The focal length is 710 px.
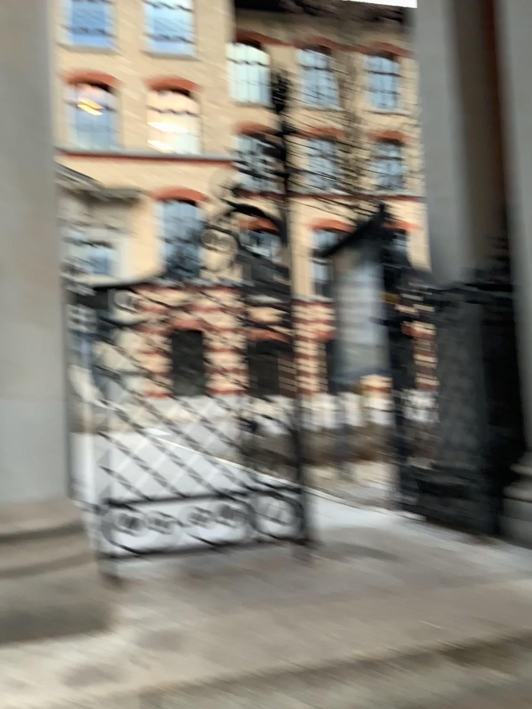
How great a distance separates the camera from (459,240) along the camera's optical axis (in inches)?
134

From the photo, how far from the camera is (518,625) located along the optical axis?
1.91 m

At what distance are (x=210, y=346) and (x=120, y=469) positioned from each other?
58 cm

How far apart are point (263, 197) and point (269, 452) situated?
102cm

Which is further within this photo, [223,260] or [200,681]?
[223,260]

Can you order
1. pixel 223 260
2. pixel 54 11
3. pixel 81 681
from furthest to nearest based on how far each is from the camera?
1. pixel 223 260
2. pixel 54 11
3. pixel 81 681

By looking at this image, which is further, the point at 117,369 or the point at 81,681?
the point at 117,369

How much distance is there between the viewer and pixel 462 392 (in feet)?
11.0

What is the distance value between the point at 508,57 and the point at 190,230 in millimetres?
1469

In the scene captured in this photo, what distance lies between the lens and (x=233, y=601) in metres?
2.10

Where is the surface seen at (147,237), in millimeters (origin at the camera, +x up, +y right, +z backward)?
(451, -456, -2718)

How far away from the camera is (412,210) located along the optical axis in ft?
12.0

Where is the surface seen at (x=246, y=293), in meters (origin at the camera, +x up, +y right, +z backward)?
(0.24, -0.08, -2.81)

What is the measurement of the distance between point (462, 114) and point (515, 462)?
1.69m

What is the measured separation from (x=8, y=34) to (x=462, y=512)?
2693mm

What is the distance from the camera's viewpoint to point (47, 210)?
2133 mm

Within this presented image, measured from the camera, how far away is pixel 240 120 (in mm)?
2848

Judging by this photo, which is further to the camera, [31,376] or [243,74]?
[243,74]

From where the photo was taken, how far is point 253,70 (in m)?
2.88

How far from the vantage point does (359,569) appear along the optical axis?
2.47 metres

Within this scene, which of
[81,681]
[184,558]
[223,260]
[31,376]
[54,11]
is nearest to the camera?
[81,681]

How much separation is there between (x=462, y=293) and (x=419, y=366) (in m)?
0.49

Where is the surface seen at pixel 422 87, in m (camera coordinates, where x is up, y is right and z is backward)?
(1.33, 0.78, -3.57)
